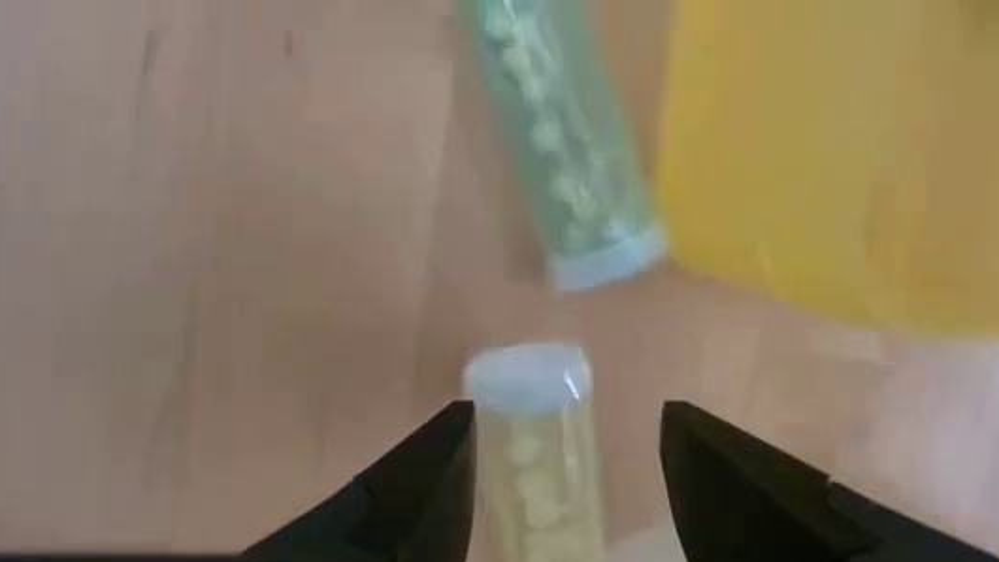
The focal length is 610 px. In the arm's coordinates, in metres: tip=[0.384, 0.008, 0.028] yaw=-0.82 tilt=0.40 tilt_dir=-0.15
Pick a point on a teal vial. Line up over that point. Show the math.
Teal vial: at (558, 140)
Where the gripper would land: (515, 411)
Gap right in the image ~ 0.008 m
Gap up in the image ~ 0.057 m
Image right, in the arm's axes = (cos(yaw), sin(yaw)) = (cos(-0.82), sin(-0.82)) = (0.682, -0.731)
Image up, in the arm's axes = (-sin(yaw), cos(yaw)) = (0.731, 0.682)
Move = gap right * image right + gap up * image up = 0.008 * (0.682, -0.731) + 0.057 * (0.731, 0.682) = (0.047, 0.033) m
Goal = tip + move = (0.384, 0.008) + (0.047, 0.033) = (0.431, 0.041) m
Distance to move = sqrt(0.047**2 + 0.033**2) = 0.057 m
Lined up before moving (within 0.02 m)? 0.057 >= 0.02, so no
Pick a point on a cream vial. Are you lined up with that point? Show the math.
Cream vial: at (538, 470)
Where the gripper would land: (515, 411)
Gap right in the image ~ 0.006 m
Gap up in the image ~ -0.014 m
Image right, in the arm's axes = (cos(yaw), sin(yaw)) = (cos(-0.82), sin(-0.82)) = (0.682, -0.731)
Image up, in the arm's axes = (-sin(yaw), cos(yaw)) = (0.731, 0.682)
Move = gap right * image right + gap up * image up = 0.006 * (0.682, -0.731) + (-0.014) * (0.731, 0.682) = (-0.006, -0.014) m
Goal = tip + move = (0.384, 0.008) + (-0.006, -0.014) = (0.378, -0.006) m
Distance to move = sqrt((-0.006)**2 + (-0.014)**2) = 0.015 m
Lined up (within 0.02 m)? 0.015 < 0.02, so yes
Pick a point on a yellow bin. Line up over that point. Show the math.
Yellow bin: at (879, 153)
Where the gripper would land: (515, 411)
Gap right in the image ~ 0.109 m
Gap up in the image ~ 0.062 m
Image right, in the arm's axes = (cos(yaw), sin(yaw)) = (cos(-0.82), sin(-0.82)) = (0.682, -0.731)
Image up, in the arm's axes = (-sin(yaw), cos(yaw)) = (0.731, 0.682)
Move = gap right * image right + gap up * image up = 0.109 * (0.682, -0.731) + 0.062 * (0.731, 0.682) = (0.120, -0.037) m
Goal = tip + move = (0.384, 0.008) + (0.120, -0.037) = (0.504, -0.029) m
Distance to move = sqrt(0.120**2 + (-0.037)**2) = 0.126 m
Lined up before moving (within 0.02 m)? 0.126 >= 0.02, so no
